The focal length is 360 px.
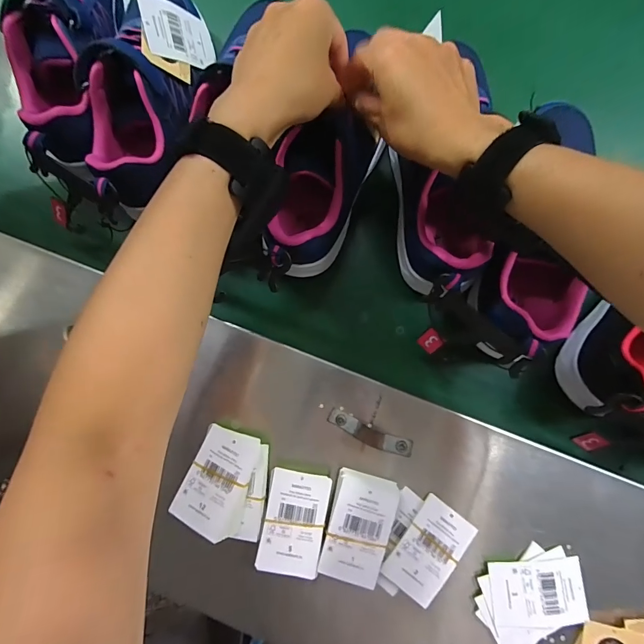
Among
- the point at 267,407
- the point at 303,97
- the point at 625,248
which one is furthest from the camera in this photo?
the point at 267,407

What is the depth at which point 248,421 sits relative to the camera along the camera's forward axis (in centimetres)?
45.9

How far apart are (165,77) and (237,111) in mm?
189

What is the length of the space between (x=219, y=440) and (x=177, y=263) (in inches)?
6.89

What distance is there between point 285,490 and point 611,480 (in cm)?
28.1

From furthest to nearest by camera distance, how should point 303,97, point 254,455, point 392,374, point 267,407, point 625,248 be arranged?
1. point 267,407
2. point 392,374
3. point 254,455
4. point 303,97
5. point 625,248

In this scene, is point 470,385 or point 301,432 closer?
point 470,385

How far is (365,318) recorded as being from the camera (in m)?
0.362

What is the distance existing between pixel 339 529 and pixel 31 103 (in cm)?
46.6

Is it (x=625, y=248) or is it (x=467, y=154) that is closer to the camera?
(x=625, y=248)

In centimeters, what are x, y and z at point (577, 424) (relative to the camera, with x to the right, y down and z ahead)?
(23.8, 9.5, 34.4)

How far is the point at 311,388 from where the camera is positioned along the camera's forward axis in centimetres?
49.2

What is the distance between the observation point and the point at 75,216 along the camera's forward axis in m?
0.330

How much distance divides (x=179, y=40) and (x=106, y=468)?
1.216ft

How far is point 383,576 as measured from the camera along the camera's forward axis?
306 millimetres

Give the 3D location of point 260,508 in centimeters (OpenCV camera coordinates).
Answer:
(-5.2, 15.7, 30.5)

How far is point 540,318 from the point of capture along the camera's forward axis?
1.106 ft

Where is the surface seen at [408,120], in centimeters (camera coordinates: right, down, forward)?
(5.7, -13.3, 24.0)

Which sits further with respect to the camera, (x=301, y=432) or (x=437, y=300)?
(x=301, y=432)

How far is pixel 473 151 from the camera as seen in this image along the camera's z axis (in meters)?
0.220

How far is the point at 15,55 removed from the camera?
313mm

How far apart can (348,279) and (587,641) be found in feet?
1.203

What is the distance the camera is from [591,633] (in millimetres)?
304
